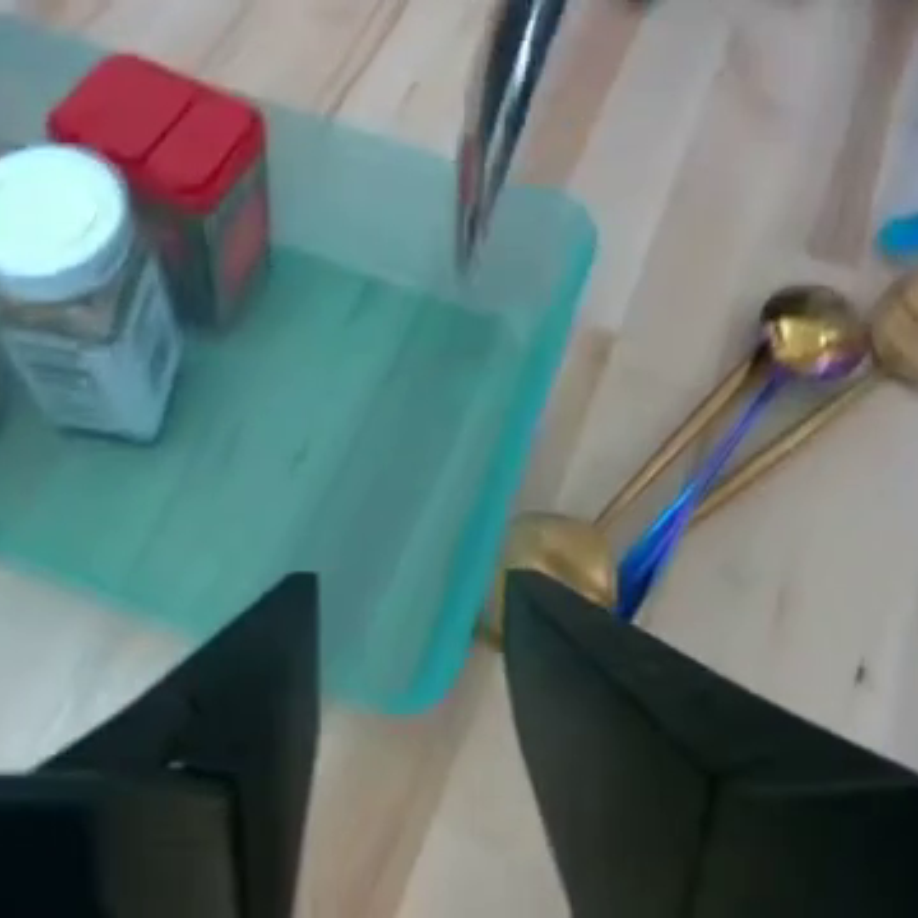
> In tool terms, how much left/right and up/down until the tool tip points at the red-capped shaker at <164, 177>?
6.9 cm to the left; 5.3 cm up
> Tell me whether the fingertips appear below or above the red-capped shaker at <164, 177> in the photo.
below
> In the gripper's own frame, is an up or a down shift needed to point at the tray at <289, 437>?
down
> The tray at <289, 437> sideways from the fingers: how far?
3.3 cm to the left
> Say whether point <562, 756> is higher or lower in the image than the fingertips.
lower
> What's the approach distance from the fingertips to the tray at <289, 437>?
about 20.8 cm
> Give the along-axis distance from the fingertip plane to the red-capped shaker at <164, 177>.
about 18.1 cm
